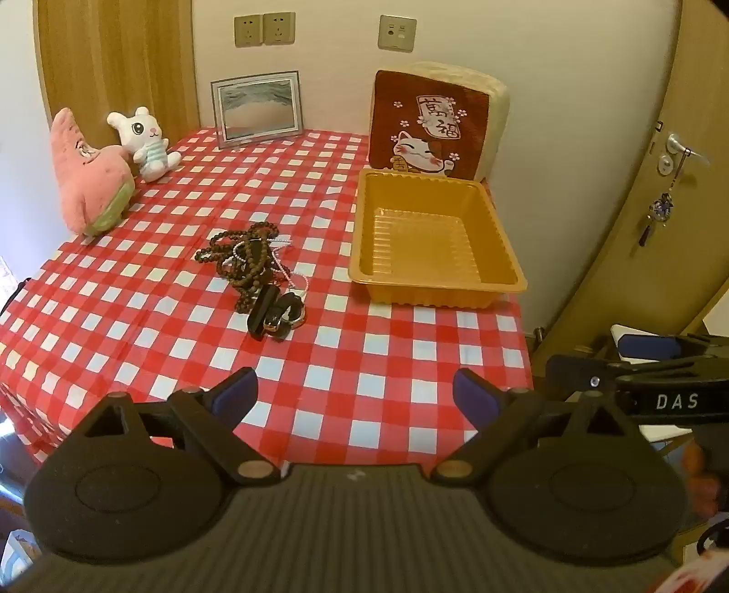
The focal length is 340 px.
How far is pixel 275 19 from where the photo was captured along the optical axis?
0.612 metres

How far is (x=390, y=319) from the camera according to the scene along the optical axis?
39.1 centimetres

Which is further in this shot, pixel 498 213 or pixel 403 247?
pixel 498 213

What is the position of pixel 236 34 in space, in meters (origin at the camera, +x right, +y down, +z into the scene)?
(-0.301, -0.644, 0.641)

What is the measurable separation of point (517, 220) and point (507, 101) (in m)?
0.427

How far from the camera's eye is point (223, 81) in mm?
622

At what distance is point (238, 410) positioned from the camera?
0.373ft

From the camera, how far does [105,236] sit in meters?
0.473

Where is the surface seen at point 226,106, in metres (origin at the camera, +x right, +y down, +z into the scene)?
(-0.293, -0.416, 0.654)

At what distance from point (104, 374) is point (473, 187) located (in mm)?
584

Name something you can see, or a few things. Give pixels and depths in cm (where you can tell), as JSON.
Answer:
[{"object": "white rabbit plush", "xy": [144, 142], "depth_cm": 53.6}, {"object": "door", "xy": [661, 183]}, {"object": "empty orange plastic tray", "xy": [433, 274]}, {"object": "red-and-white checked cloth", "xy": [137, 283], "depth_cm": 40.2}, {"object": "pink star plush", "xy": [91, 178], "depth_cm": 40.5}, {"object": "cat-print cushion", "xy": [428, 128], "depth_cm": 54.4}]

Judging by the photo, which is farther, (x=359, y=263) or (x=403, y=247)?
(x=403, y=247)

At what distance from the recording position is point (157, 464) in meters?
0.055

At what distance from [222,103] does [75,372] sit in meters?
0.631

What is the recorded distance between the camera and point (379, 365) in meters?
0.344

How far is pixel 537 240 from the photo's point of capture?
913mm

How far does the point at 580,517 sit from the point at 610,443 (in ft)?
0.085

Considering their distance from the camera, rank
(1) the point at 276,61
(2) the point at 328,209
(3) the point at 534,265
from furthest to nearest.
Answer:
(3) the point at 534,265, (1) the point at 276,61, (2) the point at 328,209
